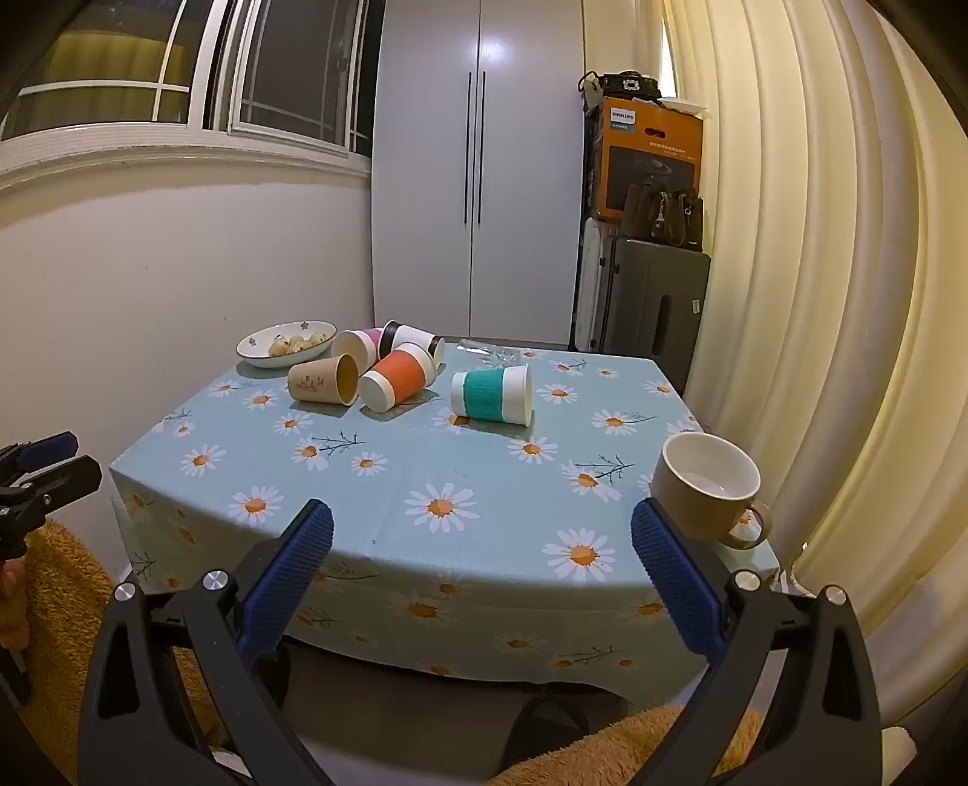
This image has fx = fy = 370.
Input: If the tan mug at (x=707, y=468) tows the orange-banded paper cup at (x=408, y=369) behind it, which way is the pair heading in the image, left or right?
Output: Right.
Input: If I want to set a napkin beside the orange-banded paper cup at (x=408, y=369) on the side facing the tan mug, which side of the orange-banded paper cup at (x=408, y=369) is that in the image, right or left?
Output: Right.
